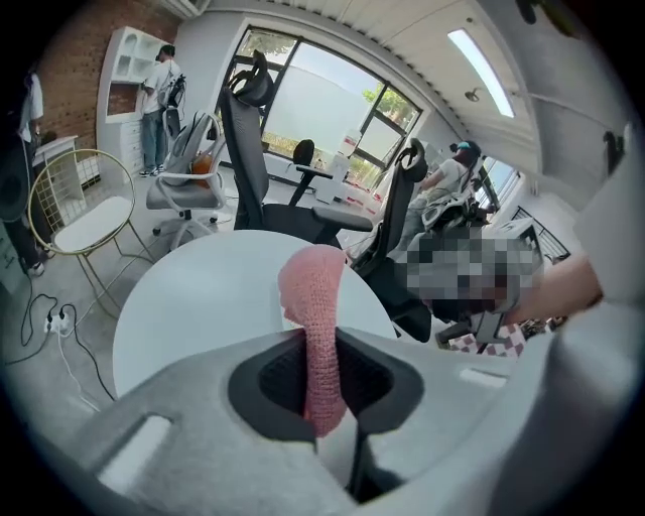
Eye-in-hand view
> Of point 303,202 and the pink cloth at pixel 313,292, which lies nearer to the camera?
The pink cloth at pixel 313,292
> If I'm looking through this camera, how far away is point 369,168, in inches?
110.9 in
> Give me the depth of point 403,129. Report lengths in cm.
233.2 cm
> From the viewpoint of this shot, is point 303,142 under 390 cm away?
Yes
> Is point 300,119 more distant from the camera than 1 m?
Yes
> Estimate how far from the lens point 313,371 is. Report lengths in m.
0.084 m
